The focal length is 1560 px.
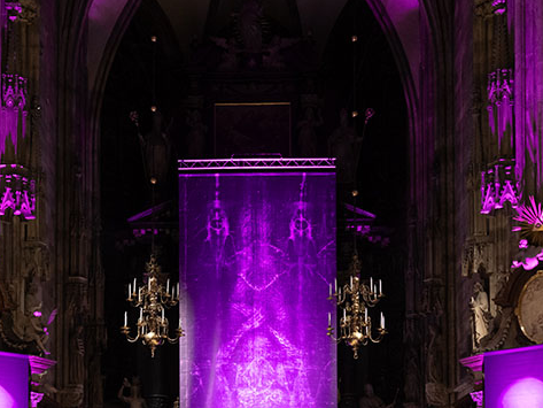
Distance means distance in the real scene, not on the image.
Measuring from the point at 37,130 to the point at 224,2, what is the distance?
1729cm

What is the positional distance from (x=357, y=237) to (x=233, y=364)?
6997mm

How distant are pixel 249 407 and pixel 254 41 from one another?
12195 mm

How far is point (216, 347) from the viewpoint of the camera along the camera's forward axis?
3684 centimetres

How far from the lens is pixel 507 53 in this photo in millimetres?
27284

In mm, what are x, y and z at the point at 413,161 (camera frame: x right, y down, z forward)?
(3717, -1108, 41043)

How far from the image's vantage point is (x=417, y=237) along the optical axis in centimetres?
3971

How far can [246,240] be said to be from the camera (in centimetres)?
3739

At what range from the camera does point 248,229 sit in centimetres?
3747

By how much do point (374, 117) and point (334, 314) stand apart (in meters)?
9.43

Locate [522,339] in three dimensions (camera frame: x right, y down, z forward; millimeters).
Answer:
(3966, 2139, 24768)

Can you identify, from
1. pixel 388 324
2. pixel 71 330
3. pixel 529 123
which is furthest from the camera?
pixel 388 324

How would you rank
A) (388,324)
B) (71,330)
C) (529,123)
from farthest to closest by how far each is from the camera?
(388,324) → (71,330) → (529,123)

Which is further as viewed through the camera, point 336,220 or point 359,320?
point 336,220

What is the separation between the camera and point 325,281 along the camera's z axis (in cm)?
3724

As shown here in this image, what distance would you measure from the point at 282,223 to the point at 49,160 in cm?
624

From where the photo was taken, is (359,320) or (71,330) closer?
(359,320)

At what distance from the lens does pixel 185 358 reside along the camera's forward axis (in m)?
36.8

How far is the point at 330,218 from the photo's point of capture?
37.5 metres

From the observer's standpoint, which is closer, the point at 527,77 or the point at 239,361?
the point at 527,77

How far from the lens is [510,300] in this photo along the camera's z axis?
2495cm

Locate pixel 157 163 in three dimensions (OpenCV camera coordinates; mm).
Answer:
(-3123, -1105, 42969)

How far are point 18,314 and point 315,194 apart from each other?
12501 mm
